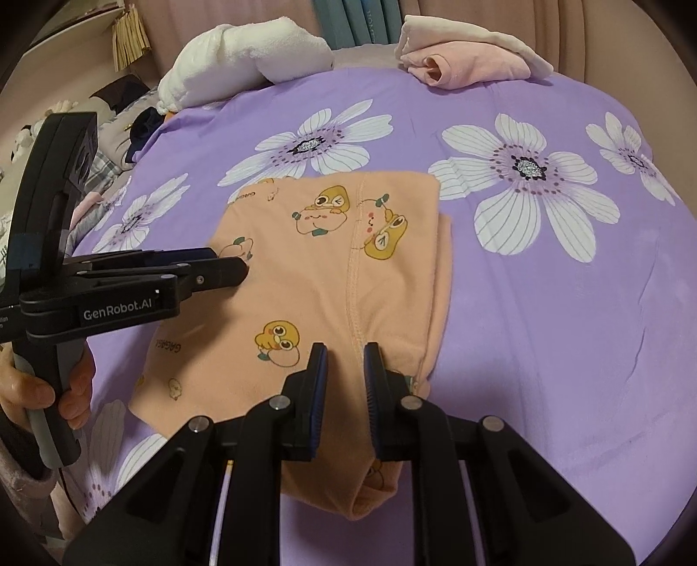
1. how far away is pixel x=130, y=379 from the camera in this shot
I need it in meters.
About 0.157 m from the camera.
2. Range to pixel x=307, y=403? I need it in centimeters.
Its depth is about 7.9 cm.
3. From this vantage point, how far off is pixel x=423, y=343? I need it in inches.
It's roughly 4.7 in from the lens.
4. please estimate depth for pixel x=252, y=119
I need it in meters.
Somewhere near 0.441 m.
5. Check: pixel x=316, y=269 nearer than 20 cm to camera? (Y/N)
Y.
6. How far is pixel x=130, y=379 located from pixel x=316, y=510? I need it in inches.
Estimated: 7.1 in.
